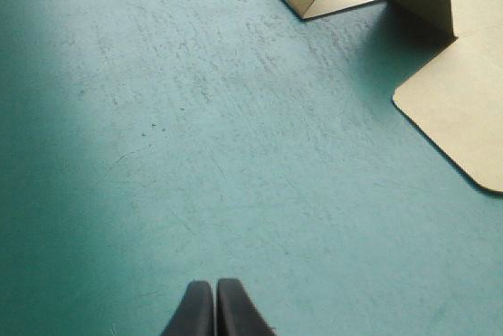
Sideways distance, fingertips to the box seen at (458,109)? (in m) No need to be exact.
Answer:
right 0.21 m
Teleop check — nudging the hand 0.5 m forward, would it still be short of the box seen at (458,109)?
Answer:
no
